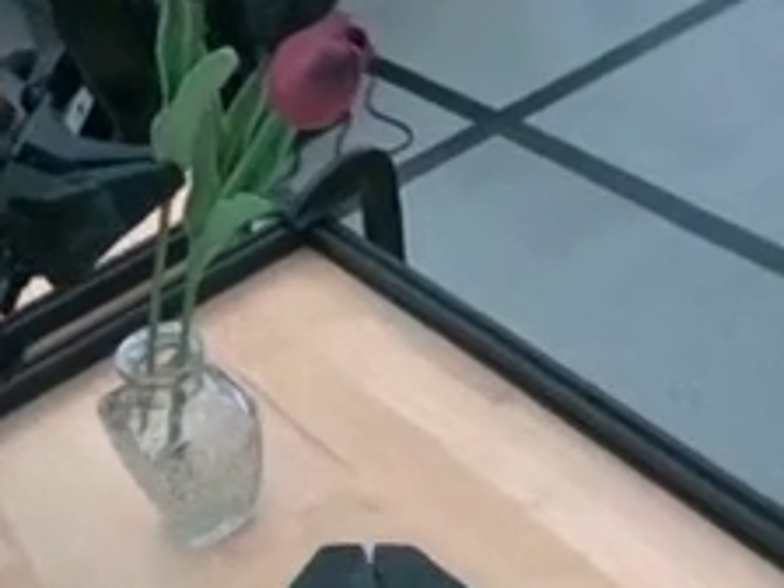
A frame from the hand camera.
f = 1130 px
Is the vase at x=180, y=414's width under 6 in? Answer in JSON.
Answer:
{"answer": true}
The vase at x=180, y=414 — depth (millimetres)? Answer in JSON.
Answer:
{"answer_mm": 585}
